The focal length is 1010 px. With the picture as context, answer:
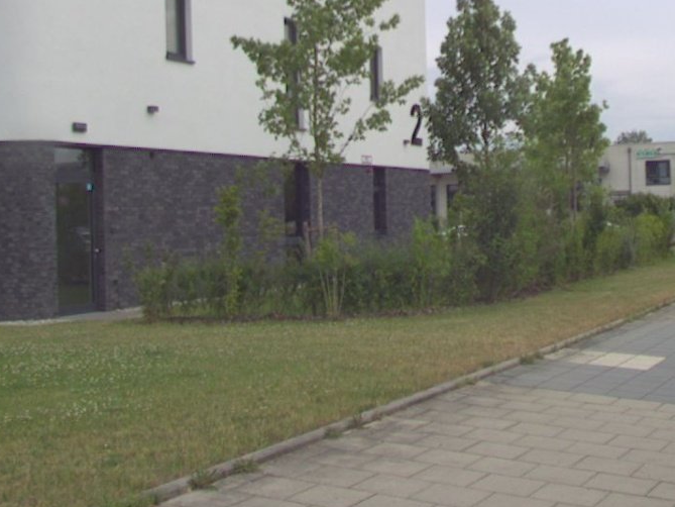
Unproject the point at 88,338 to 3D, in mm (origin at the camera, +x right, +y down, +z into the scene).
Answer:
(-3187, 1061, 13190)

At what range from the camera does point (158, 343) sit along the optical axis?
479 inches

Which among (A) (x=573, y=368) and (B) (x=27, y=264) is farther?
(B) (x=27, y=264)

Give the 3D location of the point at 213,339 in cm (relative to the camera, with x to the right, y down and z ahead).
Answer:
(-148, 100, 1227)

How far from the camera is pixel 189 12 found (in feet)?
66.5

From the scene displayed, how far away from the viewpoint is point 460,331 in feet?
40.1

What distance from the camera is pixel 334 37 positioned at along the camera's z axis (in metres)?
15.3

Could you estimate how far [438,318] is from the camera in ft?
45.2

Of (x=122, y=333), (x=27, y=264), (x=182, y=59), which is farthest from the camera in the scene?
(x=182, y=59)

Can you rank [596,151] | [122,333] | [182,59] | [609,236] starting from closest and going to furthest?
[122,333]
[182,59]
[609,236]
[596,151]

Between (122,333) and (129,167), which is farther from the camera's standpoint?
(129,167)

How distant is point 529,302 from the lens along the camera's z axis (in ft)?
53.8

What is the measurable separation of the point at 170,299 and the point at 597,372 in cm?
745

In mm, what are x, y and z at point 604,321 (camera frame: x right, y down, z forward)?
(3500, 862, 13073)

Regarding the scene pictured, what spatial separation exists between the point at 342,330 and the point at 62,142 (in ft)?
23.1

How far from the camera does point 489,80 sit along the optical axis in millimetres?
21197

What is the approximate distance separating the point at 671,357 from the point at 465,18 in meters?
12.5

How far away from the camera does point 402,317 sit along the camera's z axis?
13.9m

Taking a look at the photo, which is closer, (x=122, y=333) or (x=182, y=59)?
(x=122, y=333)

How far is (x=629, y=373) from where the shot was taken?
9.24 m

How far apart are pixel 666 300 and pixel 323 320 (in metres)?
6.13

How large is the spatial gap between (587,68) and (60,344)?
19318 mm

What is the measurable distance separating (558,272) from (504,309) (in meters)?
5.54
